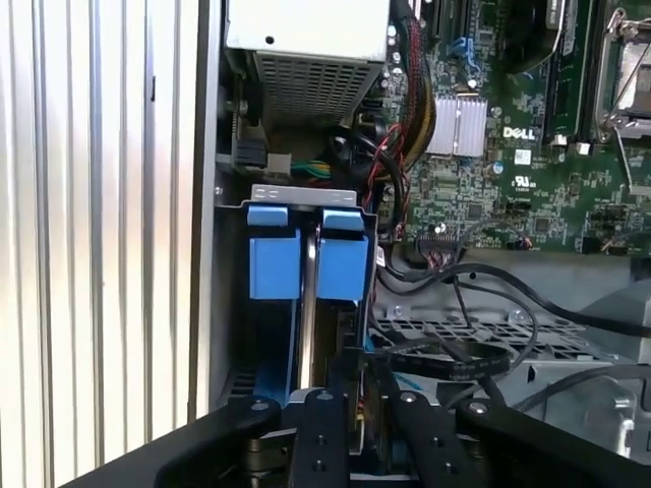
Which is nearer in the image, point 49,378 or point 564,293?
point 49,378

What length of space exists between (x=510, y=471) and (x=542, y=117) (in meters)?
0.305

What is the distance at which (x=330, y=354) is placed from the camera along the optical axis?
181mm

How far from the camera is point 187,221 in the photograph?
315 mm

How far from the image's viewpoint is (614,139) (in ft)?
1.049

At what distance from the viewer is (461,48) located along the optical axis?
294mm

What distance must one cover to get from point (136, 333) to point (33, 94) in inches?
7.65

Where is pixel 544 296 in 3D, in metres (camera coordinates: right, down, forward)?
(0.185, 0.039, 0.336)

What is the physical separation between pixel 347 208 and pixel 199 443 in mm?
111

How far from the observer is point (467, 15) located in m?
0.299

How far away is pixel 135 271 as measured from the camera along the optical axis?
313 mm

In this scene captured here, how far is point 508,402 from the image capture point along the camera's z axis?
249 mm

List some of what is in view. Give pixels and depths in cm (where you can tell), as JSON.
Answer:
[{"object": "disk", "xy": [275, 265], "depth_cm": 17.0}, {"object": "perforated grey cage", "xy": [479, 341]}]

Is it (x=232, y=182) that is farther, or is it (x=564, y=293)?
(x=564, y=293)

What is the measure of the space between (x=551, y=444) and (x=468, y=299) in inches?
10.58

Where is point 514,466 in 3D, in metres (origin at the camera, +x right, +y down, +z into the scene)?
(0.040, 0.046, 0.084)

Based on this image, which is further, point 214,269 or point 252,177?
point 252,177

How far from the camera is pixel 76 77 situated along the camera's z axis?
0.296 metres
